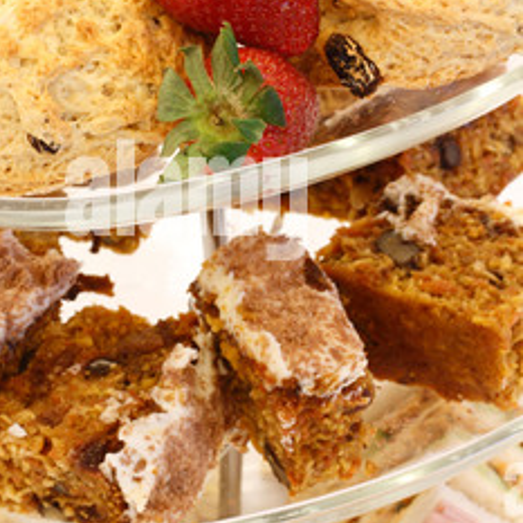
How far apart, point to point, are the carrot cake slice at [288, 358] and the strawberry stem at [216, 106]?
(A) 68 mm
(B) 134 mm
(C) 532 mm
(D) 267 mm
A
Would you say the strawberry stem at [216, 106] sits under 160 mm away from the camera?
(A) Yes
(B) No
B
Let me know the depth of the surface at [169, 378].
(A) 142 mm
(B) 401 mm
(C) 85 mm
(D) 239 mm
B
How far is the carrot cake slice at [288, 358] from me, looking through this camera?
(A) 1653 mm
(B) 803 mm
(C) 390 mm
C
